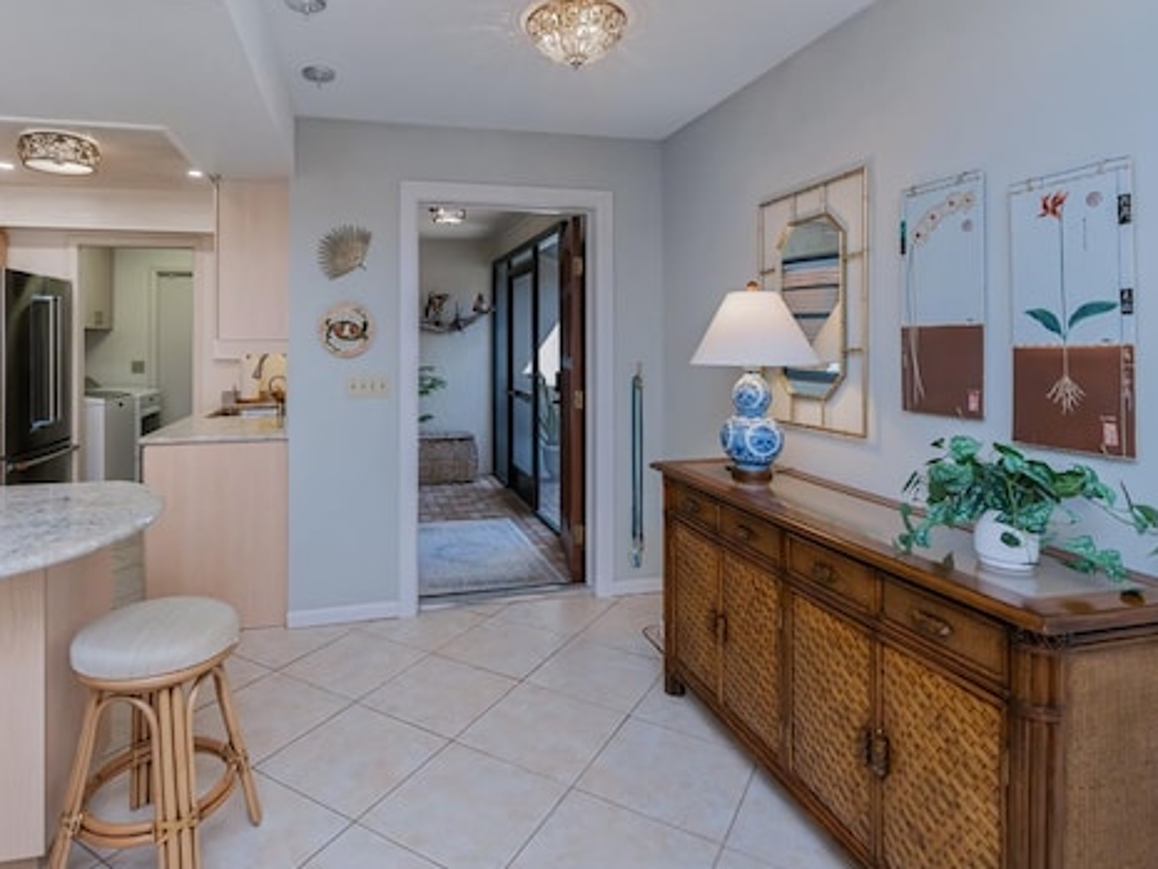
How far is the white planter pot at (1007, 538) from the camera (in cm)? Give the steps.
Opposite edges: (973, 542), (1041, 542)
Physical size ≈ 14.4 cm
Size in pixels = 1041 - 973 = 68 px
Focal length ≈ 670 px
Distance = focal length * physical size / size in pixels = 670 * 14.4 / 68 = 141.9 cm
